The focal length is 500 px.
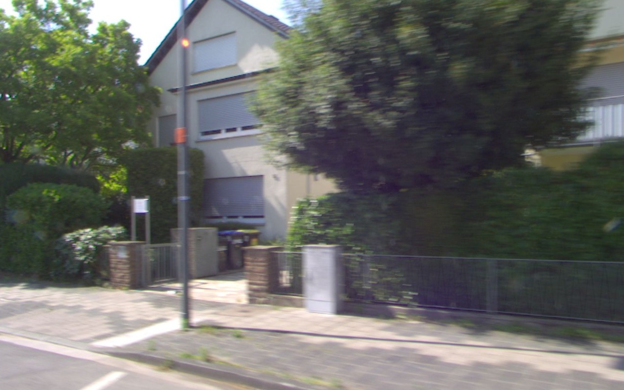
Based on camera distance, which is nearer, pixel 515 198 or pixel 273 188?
pixel 515 198

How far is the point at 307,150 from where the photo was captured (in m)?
8.14

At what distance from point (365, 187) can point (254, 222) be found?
9496 millimetres

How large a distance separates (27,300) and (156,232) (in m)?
7.01

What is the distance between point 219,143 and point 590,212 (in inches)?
548

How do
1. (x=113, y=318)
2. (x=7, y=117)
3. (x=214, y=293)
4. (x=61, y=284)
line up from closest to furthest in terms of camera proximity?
(x=113, y=318) → (x=214, y=293) → (x=61, y=284) → (x=7, y=117)

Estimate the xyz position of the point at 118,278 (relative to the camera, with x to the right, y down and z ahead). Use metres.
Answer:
(-4.34, 1.82, 11.37)

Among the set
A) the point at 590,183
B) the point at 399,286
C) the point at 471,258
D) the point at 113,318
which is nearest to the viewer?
the point at 590,183

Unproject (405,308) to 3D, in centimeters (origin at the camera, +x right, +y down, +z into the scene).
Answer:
(139, 162, 721)

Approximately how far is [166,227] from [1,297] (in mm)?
6576

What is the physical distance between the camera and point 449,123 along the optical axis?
7.42m

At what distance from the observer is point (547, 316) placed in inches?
251

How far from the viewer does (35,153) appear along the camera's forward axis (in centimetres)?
2431

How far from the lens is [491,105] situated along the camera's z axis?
6903 millimetres

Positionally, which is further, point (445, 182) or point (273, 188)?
point (273, 188)

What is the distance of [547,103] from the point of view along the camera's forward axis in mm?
7400

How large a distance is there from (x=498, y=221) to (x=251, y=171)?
11447 millimetres

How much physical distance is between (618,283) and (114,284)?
390 inches

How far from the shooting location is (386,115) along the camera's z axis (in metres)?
6.93

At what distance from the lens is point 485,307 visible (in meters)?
7.27

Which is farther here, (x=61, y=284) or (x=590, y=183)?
(x=61, y=284)

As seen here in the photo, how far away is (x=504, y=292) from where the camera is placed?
265 inches

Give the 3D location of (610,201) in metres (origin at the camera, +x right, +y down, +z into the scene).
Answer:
(3.83, 0.07, 6.15)
